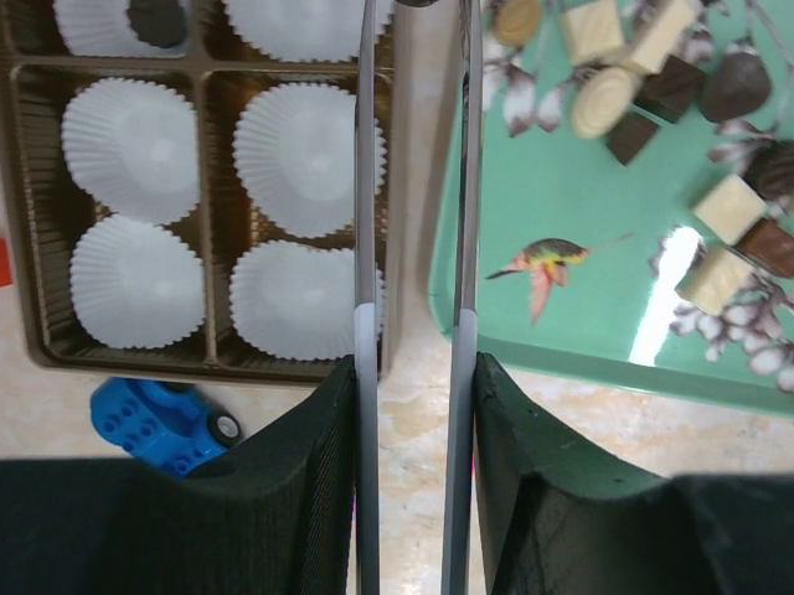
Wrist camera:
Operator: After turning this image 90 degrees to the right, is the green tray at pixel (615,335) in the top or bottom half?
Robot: bottom
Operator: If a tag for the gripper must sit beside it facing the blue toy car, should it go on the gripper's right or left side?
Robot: left
